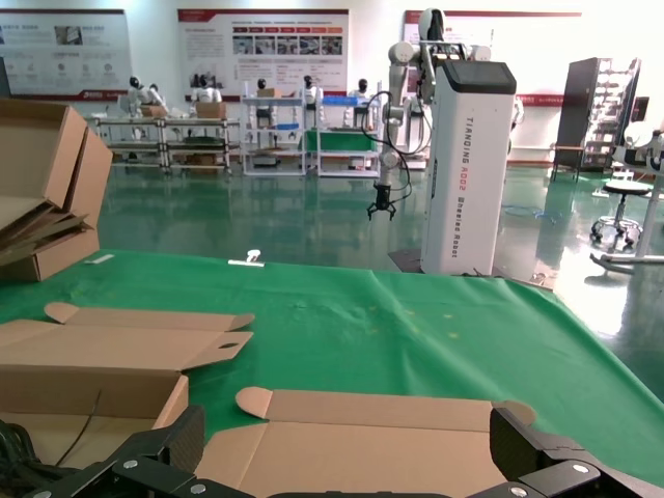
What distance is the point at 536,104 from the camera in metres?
5.194

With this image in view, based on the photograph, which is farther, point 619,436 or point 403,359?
point 403,359

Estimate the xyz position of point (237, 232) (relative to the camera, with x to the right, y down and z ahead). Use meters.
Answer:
(-0.740, -0.140, 3.105)

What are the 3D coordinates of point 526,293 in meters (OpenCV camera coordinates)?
(0.335, 0.073, 0.704)

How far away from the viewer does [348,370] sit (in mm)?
490

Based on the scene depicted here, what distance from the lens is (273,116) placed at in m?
5.194

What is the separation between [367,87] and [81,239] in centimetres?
489.5

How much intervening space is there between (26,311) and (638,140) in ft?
10.293

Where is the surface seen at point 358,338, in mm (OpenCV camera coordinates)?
(33, 120, 561)

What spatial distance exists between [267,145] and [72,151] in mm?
4800

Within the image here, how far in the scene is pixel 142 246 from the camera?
2814 millimetres

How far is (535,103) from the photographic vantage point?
5194 millimetres

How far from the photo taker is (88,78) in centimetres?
529.8

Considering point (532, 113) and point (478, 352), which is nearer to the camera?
point (478, 352)

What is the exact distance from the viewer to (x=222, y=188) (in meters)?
4.515

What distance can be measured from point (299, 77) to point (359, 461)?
5.538m

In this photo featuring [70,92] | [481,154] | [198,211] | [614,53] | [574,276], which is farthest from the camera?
[70,92]

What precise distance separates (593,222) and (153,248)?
3582 mm

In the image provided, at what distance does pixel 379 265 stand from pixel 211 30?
14.303ft

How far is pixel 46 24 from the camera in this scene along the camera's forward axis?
16.821 feet

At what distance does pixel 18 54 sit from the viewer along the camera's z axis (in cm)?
524.3

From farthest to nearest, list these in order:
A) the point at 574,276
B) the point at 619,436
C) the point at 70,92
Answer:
the point at 70,92 > the point at 574,276 > the point at 619,436

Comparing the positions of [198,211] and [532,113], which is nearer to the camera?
[198,211]
